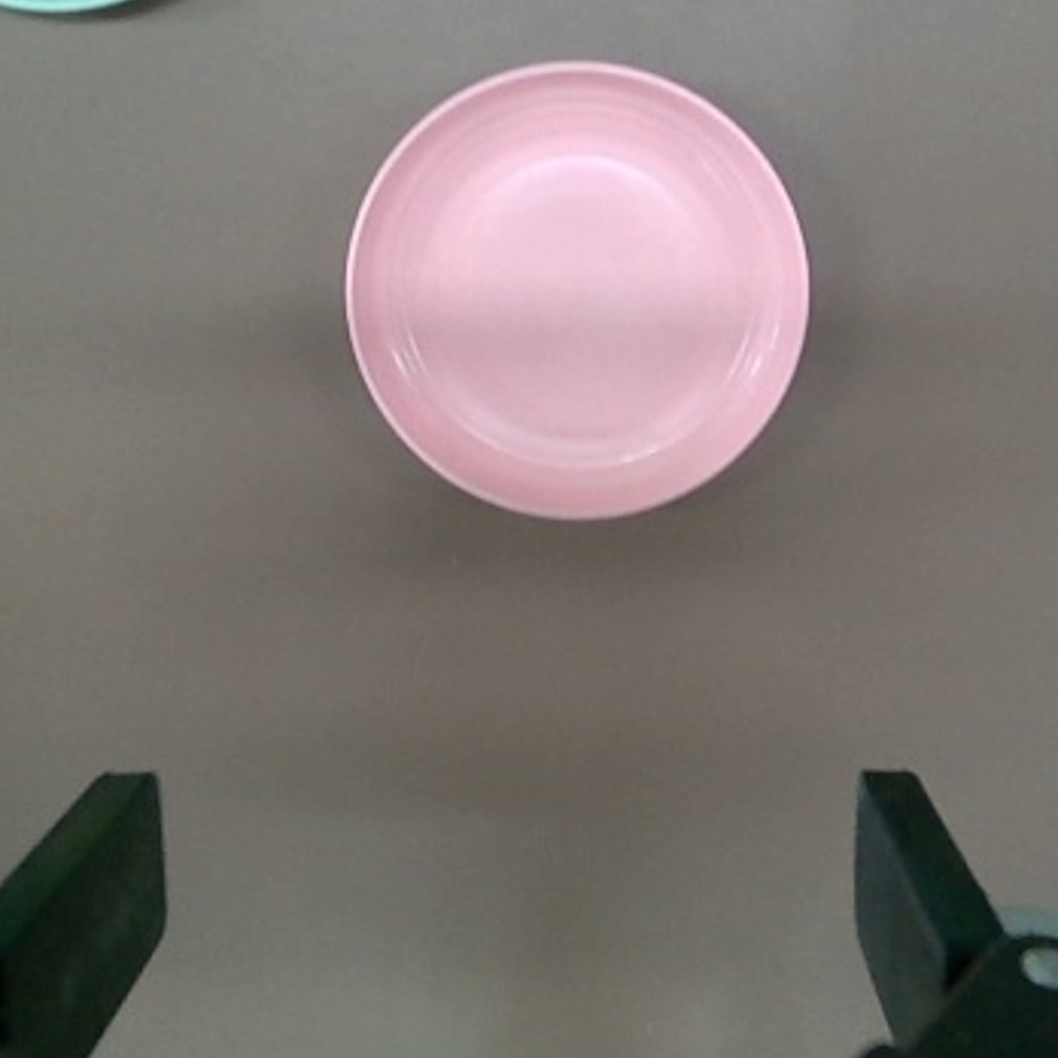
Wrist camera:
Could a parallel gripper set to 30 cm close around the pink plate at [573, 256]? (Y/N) Y
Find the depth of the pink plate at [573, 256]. The depth of the pink plate at [573, 256] is 522 mm.
